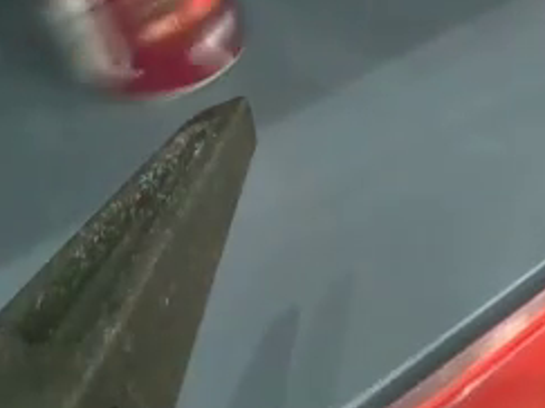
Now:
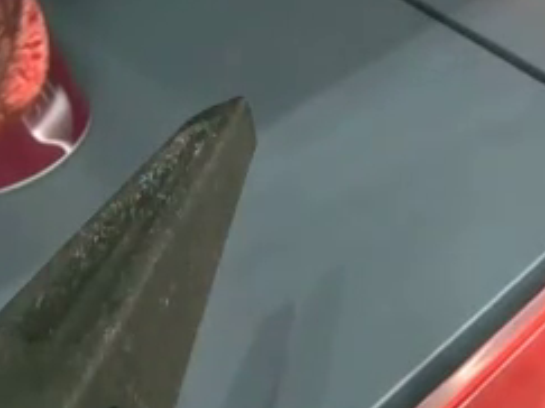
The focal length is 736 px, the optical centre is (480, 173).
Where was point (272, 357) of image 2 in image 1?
[415, 239]
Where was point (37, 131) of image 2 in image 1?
[210, 39]
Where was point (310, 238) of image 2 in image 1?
[446, 147]
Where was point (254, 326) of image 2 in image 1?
[399, 214]
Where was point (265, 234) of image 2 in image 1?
[406, 141]
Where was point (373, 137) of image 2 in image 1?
[500, 69]
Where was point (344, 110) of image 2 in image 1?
[473, 45]
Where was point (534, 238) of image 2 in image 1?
out of view
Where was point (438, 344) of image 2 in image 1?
out of view
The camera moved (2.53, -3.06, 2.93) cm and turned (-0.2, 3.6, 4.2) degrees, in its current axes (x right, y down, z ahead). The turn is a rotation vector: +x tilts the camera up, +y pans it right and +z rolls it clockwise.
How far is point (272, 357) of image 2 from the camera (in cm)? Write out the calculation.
Same point in image 1: (415, 239)
Lens distortion: small
With the camera's turn undone = (415, 239) rotated by (0.2, -3.6, -4.2) degrees = (373, 243)
Disparity in y = 243 − 357 = -114 px
Pixels from centre = 243 − 173 = 70 px
Depth = (focal length × move down − pixels from centre × move ahead) / disparity = (736 × (-3.06) − 70 × 2.93) / (-114) = (-2252.16 − 205.1) / (-114) = -2457.26 / (-114) = 21.6 cm
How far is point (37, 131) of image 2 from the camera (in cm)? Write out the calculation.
Same point in image 1: (210, 39)
Lens distortion: too large to triangulate
Depth ≈ 25.7 cm
